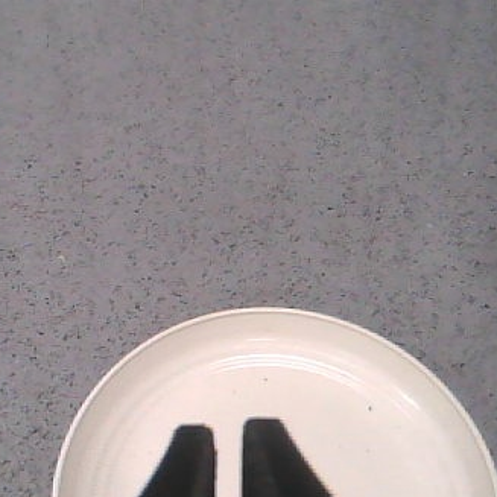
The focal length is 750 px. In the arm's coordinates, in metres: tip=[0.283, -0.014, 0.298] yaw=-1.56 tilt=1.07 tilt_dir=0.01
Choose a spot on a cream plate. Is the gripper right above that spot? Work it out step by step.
Cream plate: at (383, 432)
Going straight down, the gripper lands at: (232, 470)
Gap right in the image: about 0.081 m
Gap up in the image: about 0.124 m
Image right, in the arm's axes = (cos(yaw), sin(yaw)) = (cos(-1.56), sin(-1.56)) = (0.011, -1.000)
Image up, in the arm's axes = (-sin(yaw), cos(yaw)) = (1.000, 0.011)
Move = gap right * image right + gap up * image up = 0.081 * (0.011, -1.000) + 0.124 * (1.000, 0.011) = (0.125, -0.080) m
New position = tip + move = (0.283, -0.014) + (0.125, -0.080) = (0.408, -0.094) m
Length of the move = sqrt(0.125^2 + (-0.080)^2) = 0.148 m
Lined up (within 0.02 m)? 0.148 >= 0.02, so no
